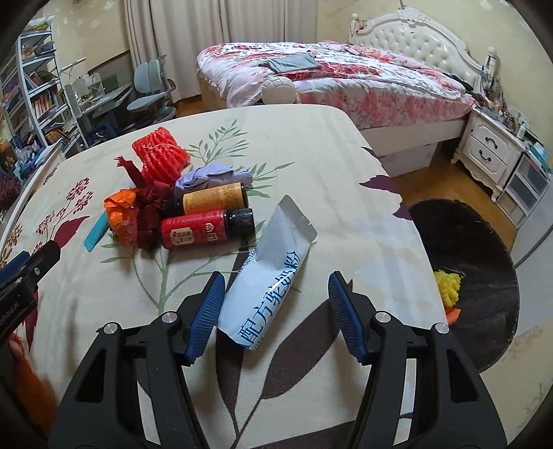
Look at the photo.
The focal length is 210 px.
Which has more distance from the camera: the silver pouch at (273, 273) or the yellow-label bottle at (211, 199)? the yellow-label bottle
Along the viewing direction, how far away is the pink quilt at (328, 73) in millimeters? 553 millimetres
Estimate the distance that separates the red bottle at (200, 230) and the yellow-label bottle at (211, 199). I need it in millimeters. 28 millimetres
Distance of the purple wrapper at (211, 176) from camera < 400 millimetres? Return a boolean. true
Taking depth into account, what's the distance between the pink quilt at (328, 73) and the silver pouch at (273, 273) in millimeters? 698 millimetres
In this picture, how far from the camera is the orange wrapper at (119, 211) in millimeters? 133 millimetres
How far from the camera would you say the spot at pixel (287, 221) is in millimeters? 126 millimetres
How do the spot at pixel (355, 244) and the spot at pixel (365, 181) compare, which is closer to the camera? the spot at pixel (355, 244)
